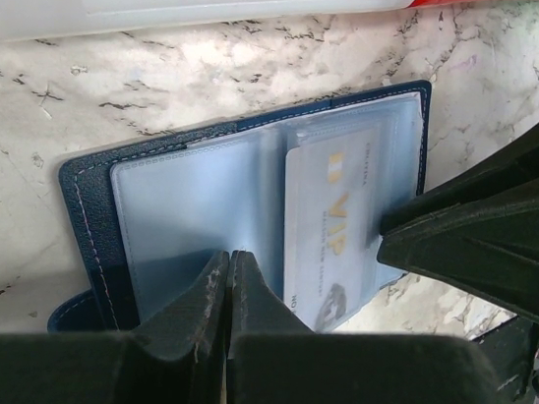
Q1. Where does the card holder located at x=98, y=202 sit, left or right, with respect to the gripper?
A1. Left.

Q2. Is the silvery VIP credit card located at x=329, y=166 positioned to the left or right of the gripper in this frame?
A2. Right.

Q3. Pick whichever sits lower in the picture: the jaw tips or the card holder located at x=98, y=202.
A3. The jaw tips.

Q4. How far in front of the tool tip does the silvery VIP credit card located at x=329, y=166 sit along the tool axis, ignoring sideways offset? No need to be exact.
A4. 4 centimetres.

